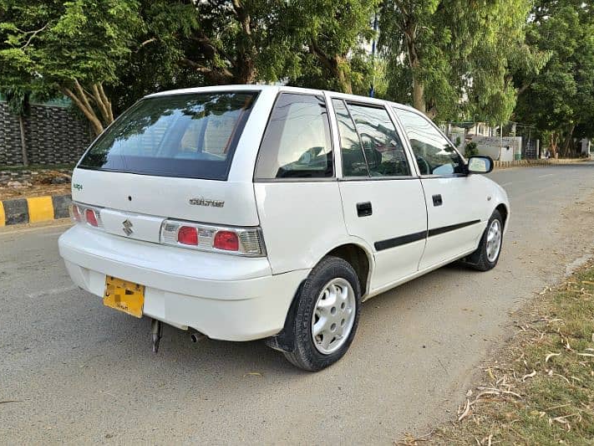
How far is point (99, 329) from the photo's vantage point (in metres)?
3.37

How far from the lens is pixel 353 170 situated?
9.98 ft

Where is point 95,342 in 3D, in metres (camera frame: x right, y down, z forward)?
(-1.37, 0.81, 3.17)

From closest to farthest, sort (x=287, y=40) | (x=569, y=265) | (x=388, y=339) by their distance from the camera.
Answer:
(x=388, y=339) → (x=569, y=265) → (x=287, y=40)

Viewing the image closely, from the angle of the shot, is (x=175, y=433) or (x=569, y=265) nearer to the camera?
(x=175, y=433)

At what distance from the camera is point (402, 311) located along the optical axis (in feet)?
12.8

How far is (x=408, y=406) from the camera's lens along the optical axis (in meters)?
2.53

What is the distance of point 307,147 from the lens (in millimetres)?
2809

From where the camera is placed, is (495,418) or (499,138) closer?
(495,418)

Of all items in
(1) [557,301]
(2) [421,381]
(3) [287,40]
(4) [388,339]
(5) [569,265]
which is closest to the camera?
(2) [421,381]

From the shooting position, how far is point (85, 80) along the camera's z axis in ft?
28.5

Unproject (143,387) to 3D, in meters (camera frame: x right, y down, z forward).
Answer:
(-0.87, 0.93, 2.63)

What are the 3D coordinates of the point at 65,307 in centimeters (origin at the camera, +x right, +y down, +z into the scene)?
(-187, 68, 376)

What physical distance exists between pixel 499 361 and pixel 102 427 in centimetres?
235

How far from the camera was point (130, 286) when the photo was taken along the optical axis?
2633mm

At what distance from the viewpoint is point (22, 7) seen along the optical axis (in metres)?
7.18

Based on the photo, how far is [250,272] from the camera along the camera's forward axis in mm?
2331

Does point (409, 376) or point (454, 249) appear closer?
point (409, 376)

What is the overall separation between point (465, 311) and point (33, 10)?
24.9ft

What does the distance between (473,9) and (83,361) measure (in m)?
14.0

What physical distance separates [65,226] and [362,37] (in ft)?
35.5

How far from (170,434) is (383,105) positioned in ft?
8.76

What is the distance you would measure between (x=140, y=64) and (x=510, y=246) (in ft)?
32.0
